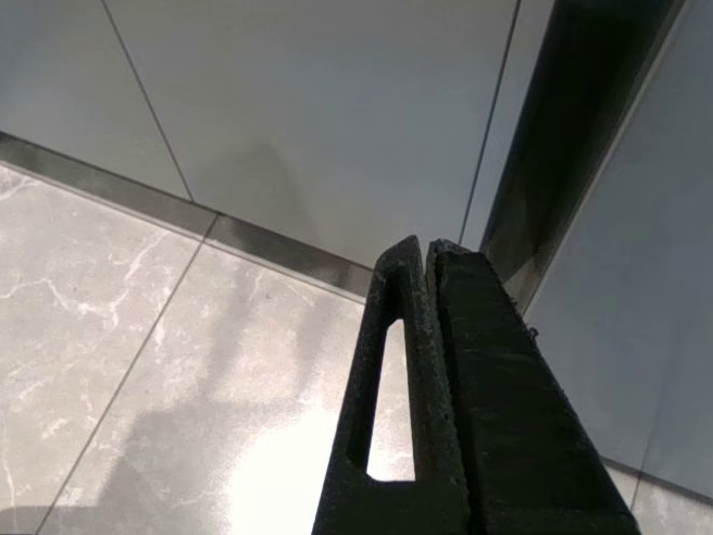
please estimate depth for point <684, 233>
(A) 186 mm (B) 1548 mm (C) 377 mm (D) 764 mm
C
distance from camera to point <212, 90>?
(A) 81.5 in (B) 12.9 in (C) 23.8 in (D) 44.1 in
C
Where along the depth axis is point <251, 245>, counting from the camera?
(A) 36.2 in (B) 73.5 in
A
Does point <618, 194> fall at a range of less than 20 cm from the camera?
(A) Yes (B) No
B
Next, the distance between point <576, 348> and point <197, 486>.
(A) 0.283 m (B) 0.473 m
B
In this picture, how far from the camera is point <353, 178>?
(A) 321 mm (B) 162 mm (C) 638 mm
C
